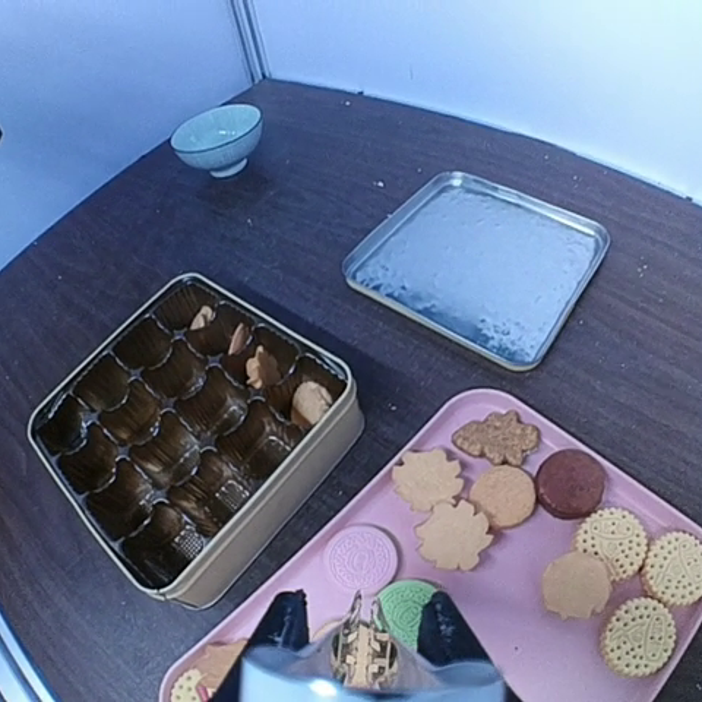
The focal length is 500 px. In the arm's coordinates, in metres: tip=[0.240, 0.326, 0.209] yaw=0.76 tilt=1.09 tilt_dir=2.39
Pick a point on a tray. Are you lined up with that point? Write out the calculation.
Tray: pixel (476, 259)
Spot straight below the gripper: (408, 658)
Gap right in the image ≈ 0.079 m
Gap up in the image ≈ 0.303 m
Image right, in the arm's axes = (cos(yaw), sin(yaw)) = (cos(0.76), sin(0.76)) = (0.725, 0.689)
Image up, in the arm's axes = (-sin(yaw), cos(yaw)) = (-0.689, 0.725)
Move = gap right × image right + gap up × image up = 0.079 × (0.725, 0.689) + 0.303 × (-0.689, 0.725) = (-0.151, 0.274) m
Target = tip + move = (0.240, 0.326) + (-0.151, 0.274) = (0.089, 0.600) m
Distance to move = √((-0.151)² + 0.274²) = 0.313 m
Lined up (within 0.02 m)? 0.313 ≥ 0.02, so no
